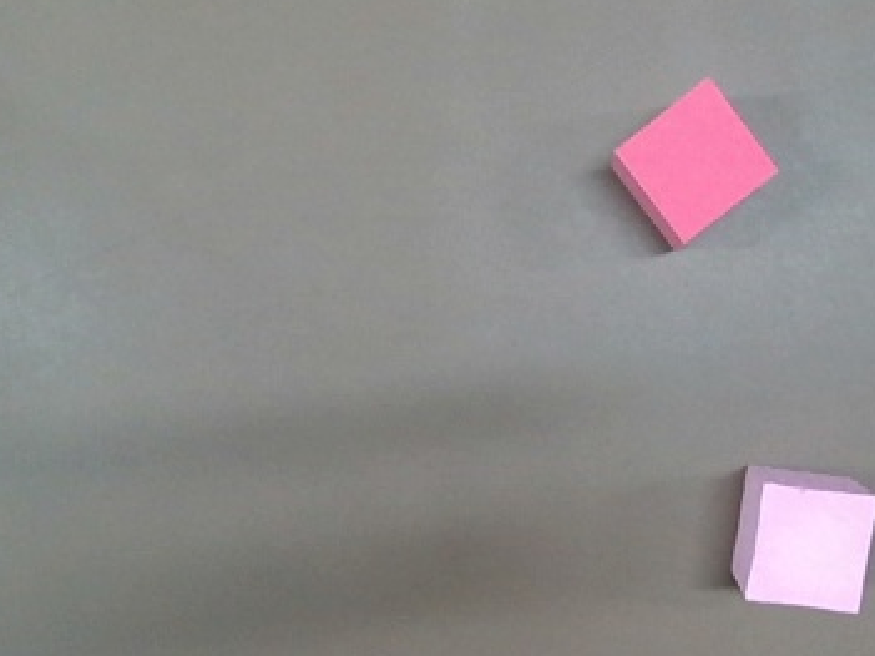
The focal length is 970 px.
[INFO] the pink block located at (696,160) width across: 6.4 cm.
